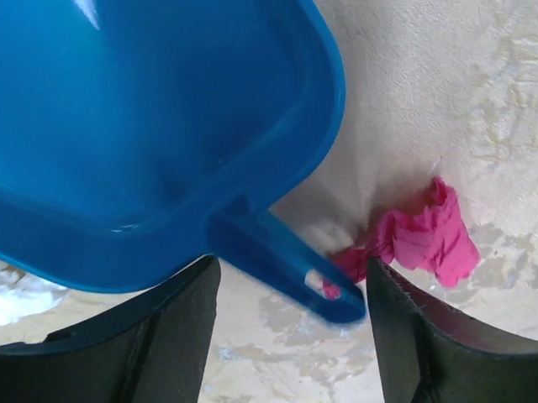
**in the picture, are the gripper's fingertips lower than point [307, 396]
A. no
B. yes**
A

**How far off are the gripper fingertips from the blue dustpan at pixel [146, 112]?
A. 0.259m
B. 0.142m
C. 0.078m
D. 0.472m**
C

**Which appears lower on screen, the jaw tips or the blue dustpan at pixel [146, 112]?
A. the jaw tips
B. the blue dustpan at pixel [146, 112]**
A

